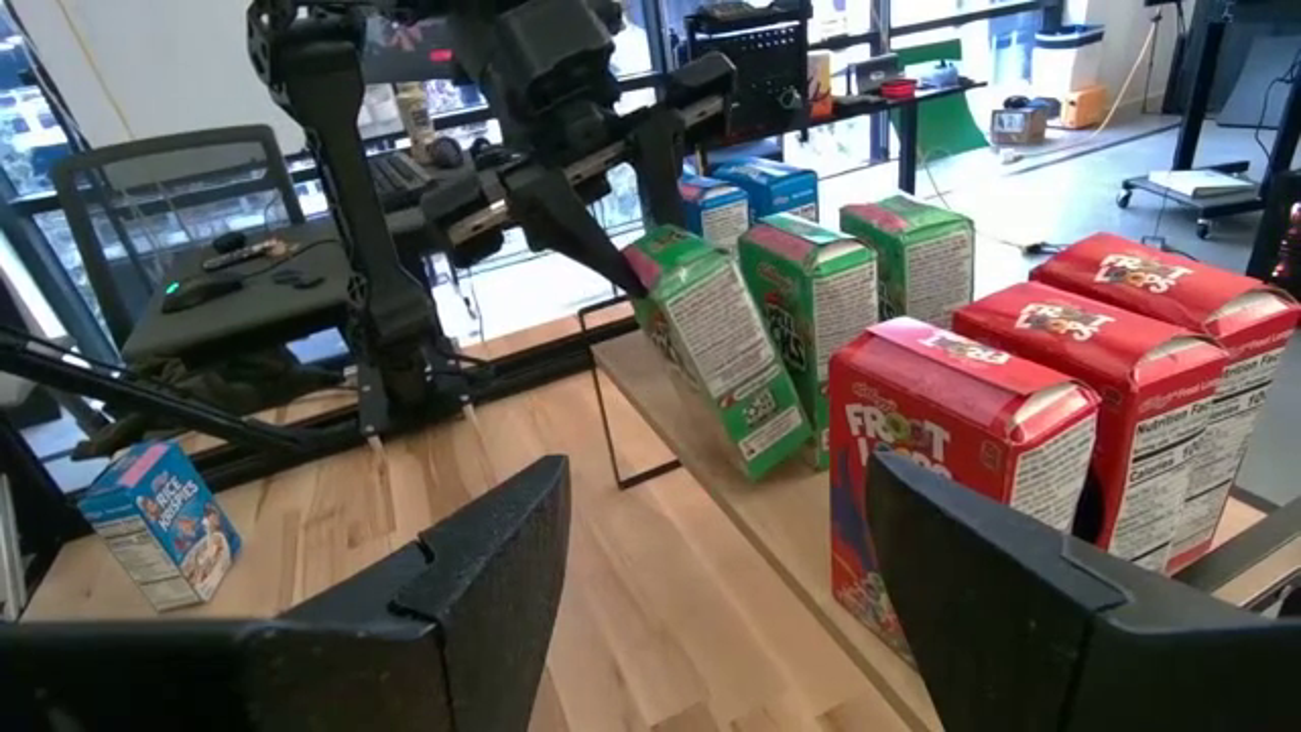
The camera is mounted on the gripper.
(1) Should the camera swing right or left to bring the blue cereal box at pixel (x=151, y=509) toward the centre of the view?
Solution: left
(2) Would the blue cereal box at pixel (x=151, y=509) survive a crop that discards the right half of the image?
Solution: yes
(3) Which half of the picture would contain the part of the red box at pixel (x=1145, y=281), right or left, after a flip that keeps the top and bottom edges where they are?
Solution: left
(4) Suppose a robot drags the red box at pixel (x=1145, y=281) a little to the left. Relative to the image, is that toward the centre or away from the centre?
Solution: toward the centre
